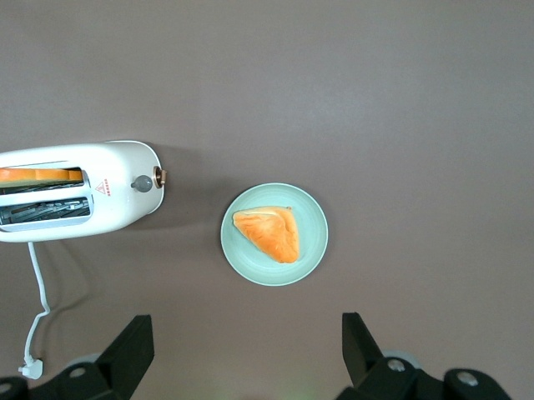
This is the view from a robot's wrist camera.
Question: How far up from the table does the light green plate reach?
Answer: 1.7 cm

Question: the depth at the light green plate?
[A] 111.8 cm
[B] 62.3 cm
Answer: B

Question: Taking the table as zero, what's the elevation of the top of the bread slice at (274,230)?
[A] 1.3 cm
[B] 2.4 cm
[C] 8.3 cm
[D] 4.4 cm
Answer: D

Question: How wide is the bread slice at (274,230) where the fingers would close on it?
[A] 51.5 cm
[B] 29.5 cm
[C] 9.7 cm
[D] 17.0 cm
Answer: C

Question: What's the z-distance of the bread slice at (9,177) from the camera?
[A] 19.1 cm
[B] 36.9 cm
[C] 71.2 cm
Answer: B

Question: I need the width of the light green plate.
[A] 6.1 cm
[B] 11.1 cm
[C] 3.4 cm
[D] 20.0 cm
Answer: D

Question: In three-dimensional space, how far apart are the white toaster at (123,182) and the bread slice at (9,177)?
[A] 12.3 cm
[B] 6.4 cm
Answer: A

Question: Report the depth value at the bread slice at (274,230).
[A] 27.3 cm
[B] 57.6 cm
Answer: B

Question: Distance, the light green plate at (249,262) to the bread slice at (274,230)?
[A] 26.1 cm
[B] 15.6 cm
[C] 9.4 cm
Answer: C

